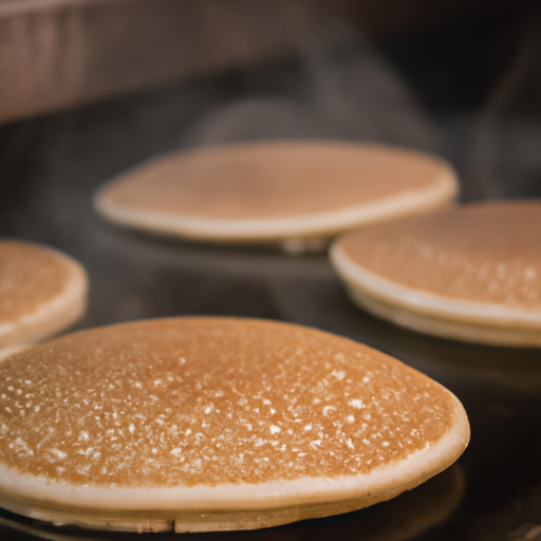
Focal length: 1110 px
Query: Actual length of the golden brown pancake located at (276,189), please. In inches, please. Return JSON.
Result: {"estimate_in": 4.3}
